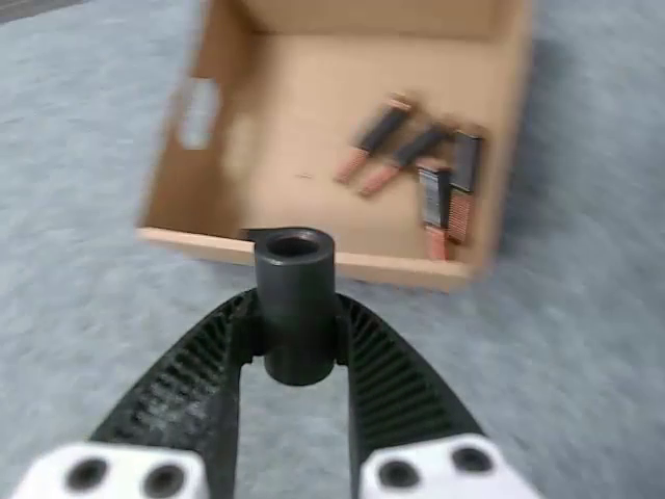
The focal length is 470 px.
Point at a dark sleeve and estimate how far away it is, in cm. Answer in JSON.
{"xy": [296, 270], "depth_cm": 11.2}
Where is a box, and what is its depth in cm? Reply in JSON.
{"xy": [192, 167], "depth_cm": 32.9}
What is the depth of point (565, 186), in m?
0.290
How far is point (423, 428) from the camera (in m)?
0.087
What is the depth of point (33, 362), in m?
0.354
